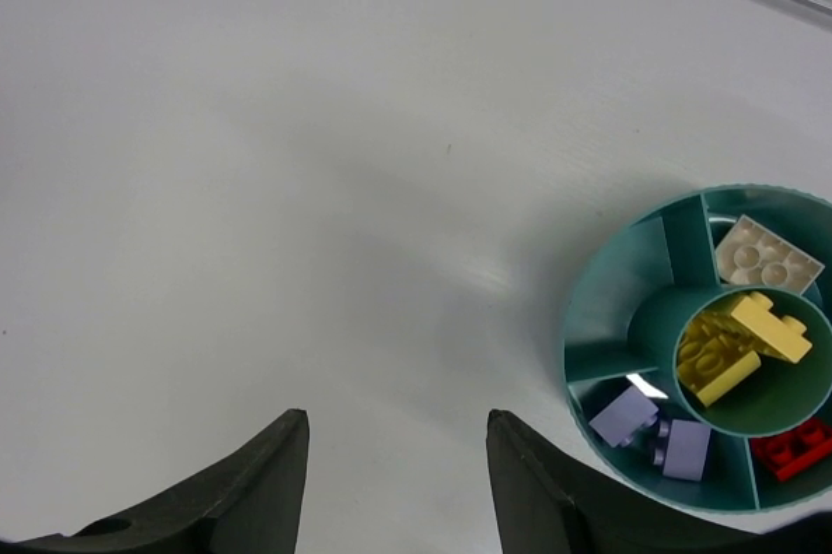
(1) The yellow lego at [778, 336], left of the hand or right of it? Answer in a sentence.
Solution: Relative to the gripper, the yellow lego at [778, 336] is on the right.
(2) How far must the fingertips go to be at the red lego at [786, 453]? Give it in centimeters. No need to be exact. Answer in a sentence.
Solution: The straight-line distance between the gripper tips and the red lego at [786, 453] is 21cm.
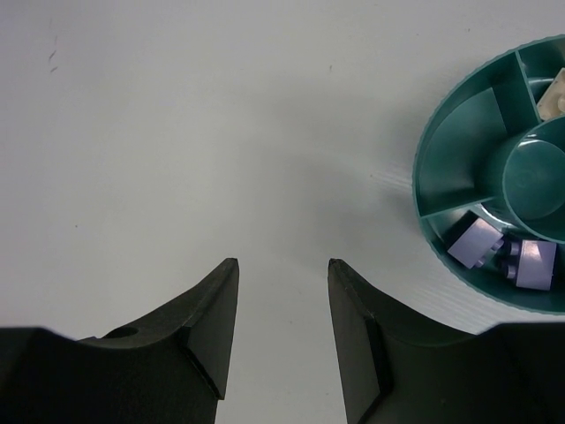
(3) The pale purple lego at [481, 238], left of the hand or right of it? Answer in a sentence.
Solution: Relative to the gripper, the pale purple lego at [481, 238] is on the right.
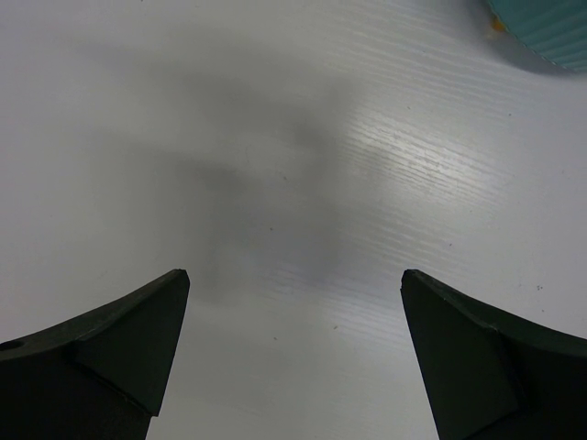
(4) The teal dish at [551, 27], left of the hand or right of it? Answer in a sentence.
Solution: Relative to the gripper, the teal dish is on the right.
